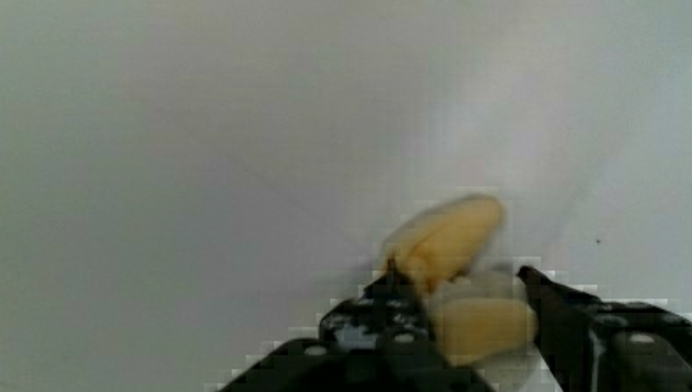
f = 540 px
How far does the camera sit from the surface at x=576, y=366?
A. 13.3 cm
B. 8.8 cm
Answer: A
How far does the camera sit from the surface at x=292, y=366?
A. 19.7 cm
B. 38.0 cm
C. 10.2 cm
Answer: C
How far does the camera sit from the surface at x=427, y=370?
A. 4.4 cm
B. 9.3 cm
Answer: B
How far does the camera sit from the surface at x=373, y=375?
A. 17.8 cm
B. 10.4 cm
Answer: B
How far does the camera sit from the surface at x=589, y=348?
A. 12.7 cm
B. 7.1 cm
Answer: A
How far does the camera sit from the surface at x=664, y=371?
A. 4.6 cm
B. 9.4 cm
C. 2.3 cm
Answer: B
